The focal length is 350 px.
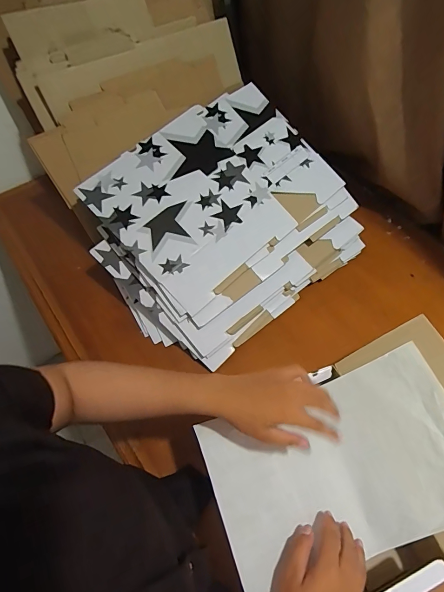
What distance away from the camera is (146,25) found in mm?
730

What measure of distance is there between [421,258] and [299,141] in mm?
362

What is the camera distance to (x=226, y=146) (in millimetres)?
713

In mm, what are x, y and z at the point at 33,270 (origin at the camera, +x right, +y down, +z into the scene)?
(-412, -52, 817)

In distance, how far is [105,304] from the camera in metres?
0.73

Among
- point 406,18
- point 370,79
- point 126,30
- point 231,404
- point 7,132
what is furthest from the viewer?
point 7,132

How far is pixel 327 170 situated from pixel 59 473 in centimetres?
69.3

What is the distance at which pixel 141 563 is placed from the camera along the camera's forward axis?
24.1cm

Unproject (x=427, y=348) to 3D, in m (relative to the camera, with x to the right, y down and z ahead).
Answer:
(0.279, 0.071, 0.451)

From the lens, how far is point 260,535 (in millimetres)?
383

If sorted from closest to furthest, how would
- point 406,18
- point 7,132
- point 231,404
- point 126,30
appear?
point 231,404, point 406,18, point 126,30, point 7,132

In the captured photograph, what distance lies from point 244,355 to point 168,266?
0.689 feet

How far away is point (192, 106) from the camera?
2.494ft

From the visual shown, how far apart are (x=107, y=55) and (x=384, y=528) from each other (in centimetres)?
90.3

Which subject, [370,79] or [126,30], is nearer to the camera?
[370,79]

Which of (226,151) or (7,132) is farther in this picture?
(7,132)

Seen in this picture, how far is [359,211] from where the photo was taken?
0.80 meters

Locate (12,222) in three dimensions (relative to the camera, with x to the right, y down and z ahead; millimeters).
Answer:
(-475, -164, 855)

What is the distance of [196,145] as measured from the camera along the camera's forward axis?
71.5 cm

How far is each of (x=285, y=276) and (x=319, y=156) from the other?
0.878 ft

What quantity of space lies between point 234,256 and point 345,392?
30.6 cm

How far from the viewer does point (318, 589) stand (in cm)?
32.6

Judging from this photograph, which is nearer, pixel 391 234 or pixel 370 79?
pixel 370 79
